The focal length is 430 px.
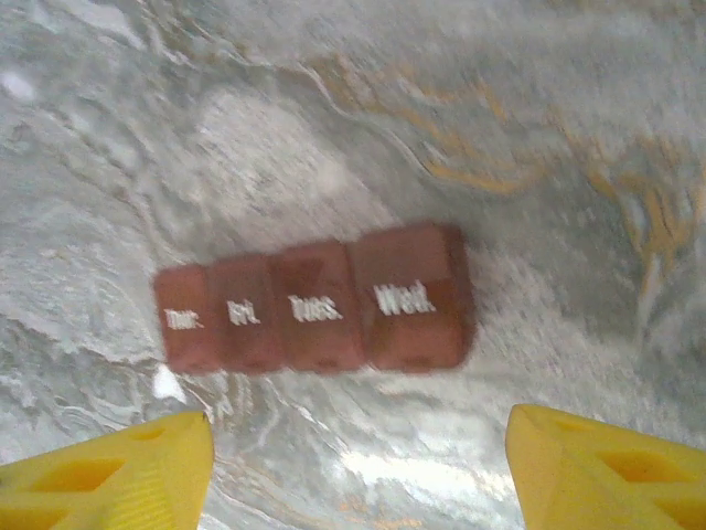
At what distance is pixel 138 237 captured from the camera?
0.645ft

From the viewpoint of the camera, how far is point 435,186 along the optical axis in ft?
0.43

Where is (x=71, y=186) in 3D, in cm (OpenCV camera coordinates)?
(-14.4, -4.0, 21.6)

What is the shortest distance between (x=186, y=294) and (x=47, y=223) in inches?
5.35

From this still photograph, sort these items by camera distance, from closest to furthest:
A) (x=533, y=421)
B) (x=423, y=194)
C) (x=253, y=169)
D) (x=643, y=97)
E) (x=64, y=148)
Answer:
1. (x=533, y=421)
2. (x=643, y=97)
3. (x=423, y=194)
4. (x=253, y=169)
5. (x=64, y=148)

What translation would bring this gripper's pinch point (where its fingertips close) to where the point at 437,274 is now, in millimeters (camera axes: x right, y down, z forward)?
(20, -33, 18)

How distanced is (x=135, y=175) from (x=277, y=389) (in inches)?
4.53

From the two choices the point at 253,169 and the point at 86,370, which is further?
the point at 86,370

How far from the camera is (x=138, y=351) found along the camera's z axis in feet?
0.68

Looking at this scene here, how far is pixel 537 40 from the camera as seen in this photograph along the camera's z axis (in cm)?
11.3

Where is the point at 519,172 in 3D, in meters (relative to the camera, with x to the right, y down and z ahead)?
(0.046, -0.026, 0.119)

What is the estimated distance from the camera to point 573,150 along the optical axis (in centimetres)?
11.3

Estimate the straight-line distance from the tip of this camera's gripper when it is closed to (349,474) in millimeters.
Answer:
76

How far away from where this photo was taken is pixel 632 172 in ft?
0.35

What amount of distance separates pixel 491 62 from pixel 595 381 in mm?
92

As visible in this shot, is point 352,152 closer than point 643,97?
No

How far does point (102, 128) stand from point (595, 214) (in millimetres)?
208

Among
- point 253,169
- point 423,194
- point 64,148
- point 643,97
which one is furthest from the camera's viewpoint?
point 64,148

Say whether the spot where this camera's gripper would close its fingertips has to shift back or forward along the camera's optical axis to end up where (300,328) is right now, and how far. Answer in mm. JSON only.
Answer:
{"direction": "forward", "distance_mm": 40}

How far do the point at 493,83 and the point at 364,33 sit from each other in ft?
0.15

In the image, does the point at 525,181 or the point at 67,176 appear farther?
the point at 67,176

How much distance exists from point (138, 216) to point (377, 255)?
132 millimetres

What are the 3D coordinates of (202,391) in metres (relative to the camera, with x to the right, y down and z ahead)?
(-0.067, 0.055, 0.189)

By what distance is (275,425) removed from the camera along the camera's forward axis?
0.562ft

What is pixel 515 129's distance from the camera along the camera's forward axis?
0.389 feet

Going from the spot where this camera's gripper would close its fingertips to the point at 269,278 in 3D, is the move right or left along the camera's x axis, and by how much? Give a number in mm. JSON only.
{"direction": "left", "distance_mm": 28}

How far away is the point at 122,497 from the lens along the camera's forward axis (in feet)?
0.20
